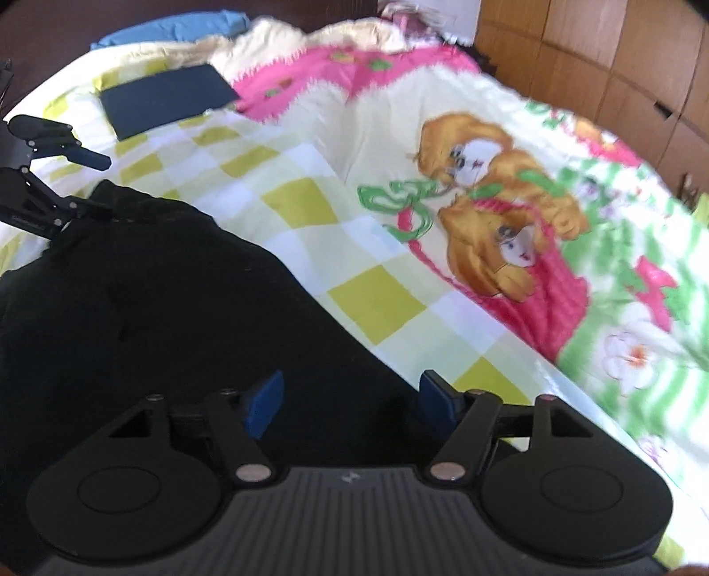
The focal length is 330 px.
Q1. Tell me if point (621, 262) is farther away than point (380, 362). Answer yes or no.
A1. Yes.

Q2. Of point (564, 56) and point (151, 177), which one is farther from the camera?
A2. Point (564, 56).

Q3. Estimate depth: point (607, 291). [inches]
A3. 9 inches.

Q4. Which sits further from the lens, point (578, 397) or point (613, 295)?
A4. Point (613, 295).

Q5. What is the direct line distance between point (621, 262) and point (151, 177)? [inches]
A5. 21 inches.

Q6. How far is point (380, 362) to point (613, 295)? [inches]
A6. 9 inches.

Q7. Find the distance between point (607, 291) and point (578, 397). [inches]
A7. 5 inches.

